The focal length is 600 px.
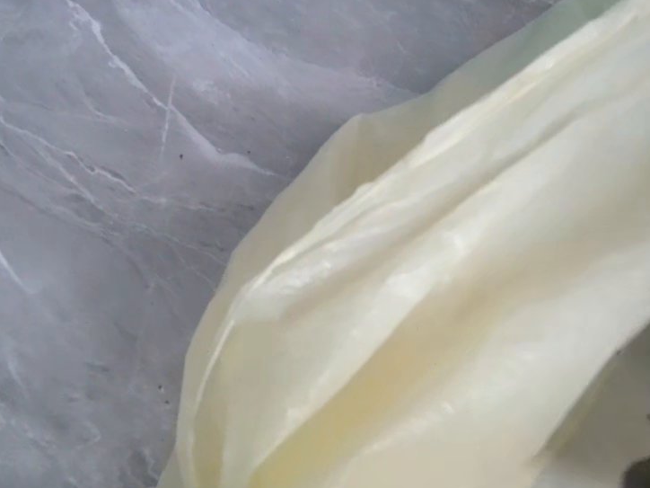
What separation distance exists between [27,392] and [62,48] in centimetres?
12.0

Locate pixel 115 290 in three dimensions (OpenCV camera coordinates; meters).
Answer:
(-0.064, 0.014, 0.180)

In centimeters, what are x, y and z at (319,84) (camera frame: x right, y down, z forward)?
(-0.3, -5.6, 24.3)

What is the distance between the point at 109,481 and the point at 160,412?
0.86 inches

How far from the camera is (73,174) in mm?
196

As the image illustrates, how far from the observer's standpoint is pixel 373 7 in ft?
0.897

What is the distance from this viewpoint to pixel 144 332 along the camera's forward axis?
6.91 inches

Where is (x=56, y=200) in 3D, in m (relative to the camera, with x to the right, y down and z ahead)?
(-0.085, -0.012, 0.190)

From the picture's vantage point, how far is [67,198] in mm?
191

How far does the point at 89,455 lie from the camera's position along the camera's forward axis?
155 mm

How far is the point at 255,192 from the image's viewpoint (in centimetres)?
21.1

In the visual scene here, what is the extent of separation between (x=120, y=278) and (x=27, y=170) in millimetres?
46

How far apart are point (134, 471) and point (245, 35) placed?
16.1 centimetres

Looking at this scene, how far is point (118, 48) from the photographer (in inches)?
8.92

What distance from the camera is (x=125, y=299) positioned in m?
0.179

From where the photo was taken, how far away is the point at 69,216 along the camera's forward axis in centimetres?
18.8
